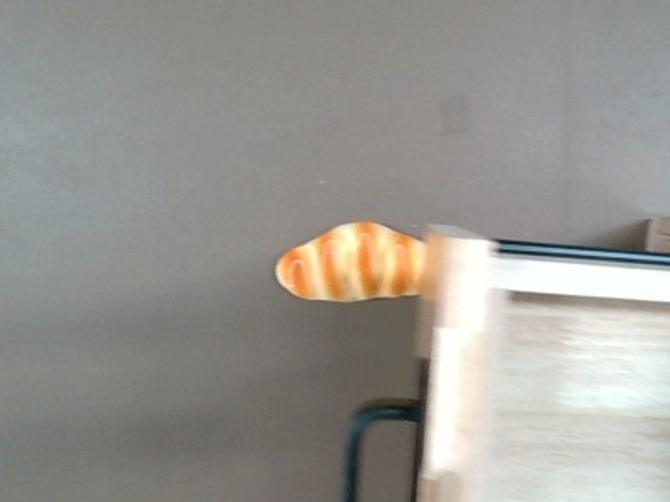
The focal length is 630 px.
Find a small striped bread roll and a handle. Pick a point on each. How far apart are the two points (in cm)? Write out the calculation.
Small striped bread roll: pixel (356, 263), depth ≈ 49.2 cm
Handle: pixel (393, 411), depth ≈ 32.4 cm
Offset across the image ≈ 10.3 cm
Depth offset = 49.2 − 32.4 = 16.8 cm
Total distance = √(offset across the image² + depth offset²) = √(10.3² + 16.8²) = 19.7 cm
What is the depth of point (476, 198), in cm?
52.5
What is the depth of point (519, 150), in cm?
51.9
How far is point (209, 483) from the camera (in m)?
0.56
